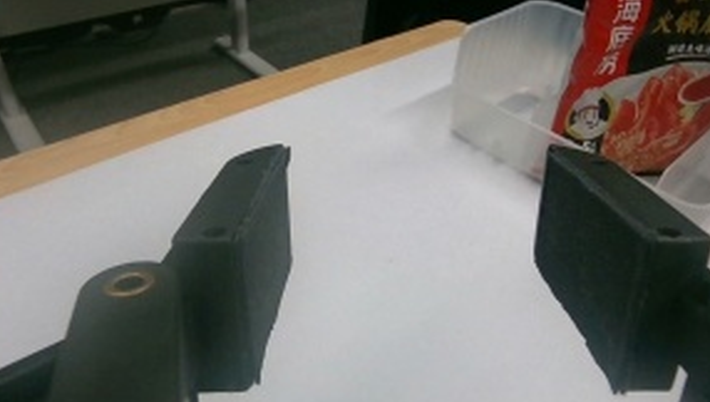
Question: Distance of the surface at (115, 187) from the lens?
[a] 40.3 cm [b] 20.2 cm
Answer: a

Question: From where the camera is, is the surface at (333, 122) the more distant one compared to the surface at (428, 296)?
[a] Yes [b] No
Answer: a

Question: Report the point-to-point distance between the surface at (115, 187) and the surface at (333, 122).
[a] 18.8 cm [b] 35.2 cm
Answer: a

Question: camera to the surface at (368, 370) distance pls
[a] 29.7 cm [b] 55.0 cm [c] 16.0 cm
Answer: a

